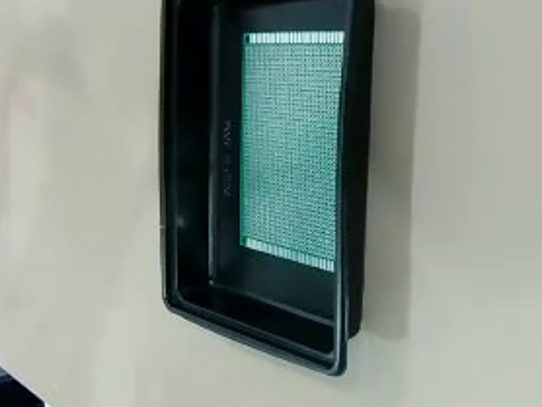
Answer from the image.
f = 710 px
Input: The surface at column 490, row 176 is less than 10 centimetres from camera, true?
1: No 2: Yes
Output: 1
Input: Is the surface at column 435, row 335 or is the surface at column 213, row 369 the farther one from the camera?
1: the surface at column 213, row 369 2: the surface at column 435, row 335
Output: 1
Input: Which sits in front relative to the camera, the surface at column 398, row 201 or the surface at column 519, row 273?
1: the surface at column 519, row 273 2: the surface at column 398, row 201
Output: 1
